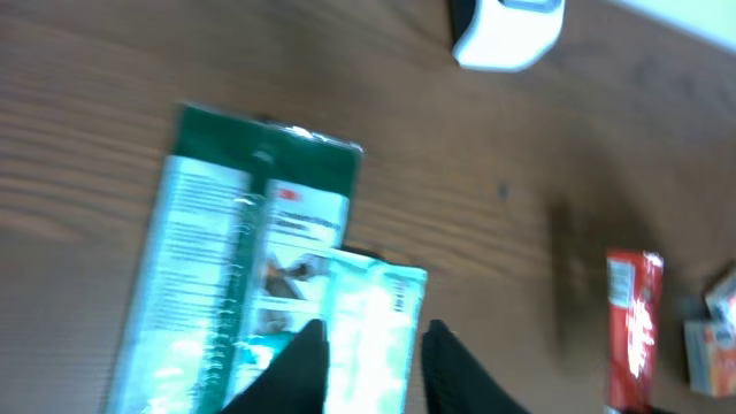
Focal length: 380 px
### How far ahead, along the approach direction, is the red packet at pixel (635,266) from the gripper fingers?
Approx. 16.1 cm.

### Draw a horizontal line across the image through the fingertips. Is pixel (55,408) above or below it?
Below.

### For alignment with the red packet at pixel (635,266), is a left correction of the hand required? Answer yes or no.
no

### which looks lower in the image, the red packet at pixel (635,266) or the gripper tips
The gripper tips.

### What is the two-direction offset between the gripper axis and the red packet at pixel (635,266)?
20.0 cm to the right; 9.0 cm down.

